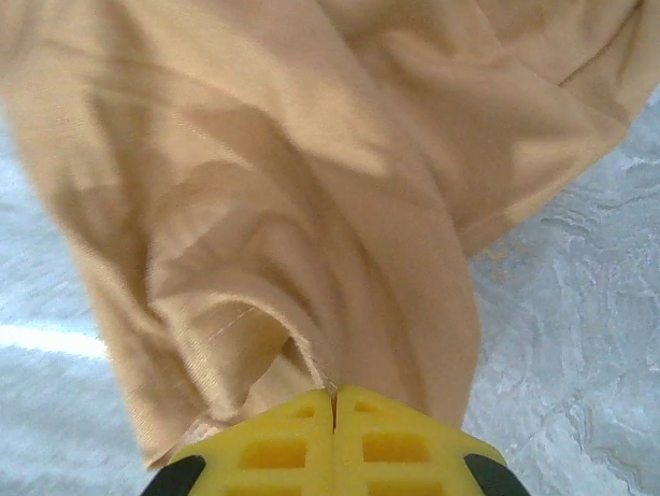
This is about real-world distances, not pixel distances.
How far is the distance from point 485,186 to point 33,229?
0.125m

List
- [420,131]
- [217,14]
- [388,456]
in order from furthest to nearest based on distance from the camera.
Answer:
[420,131] → [217,14] → [388,456]

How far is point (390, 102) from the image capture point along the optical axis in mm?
114

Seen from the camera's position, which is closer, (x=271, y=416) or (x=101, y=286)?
(x=271, y=416)

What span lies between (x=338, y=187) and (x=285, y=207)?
1.5 centimetres

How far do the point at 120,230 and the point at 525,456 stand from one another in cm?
14.8

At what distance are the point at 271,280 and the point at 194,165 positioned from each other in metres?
0.036

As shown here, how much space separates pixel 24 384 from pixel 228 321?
0.217 ft

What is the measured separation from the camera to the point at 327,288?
112 mm

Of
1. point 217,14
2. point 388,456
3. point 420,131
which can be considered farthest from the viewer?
point 420,131

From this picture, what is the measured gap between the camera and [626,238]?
0.440 ft

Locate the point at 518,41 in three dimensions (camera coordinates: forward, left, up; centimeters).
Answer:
(11.6, -5.3, 5.8)

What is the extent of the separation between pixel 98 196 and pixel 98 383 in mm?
56

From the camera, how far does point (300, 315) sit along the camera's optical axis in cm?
10.4

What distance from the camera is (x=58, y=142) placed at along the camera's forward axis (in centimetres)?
10.0

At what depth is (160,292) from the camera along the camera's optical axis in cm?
10.6

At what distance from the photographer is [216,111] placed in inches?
4.21

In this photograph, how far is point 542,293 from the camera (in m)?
0.134

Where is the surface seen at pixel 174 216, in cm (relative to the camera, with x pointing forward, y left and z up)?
(10.8, 4.0, 0.8)

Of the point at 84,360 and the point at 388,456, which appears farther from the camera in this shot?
the point at 84,360

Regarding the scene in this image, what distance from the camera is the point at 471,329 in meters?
0.122

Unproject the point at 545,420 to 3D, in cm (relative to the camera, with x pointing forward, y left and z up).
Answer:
(14.2, -7.4, -5.9)
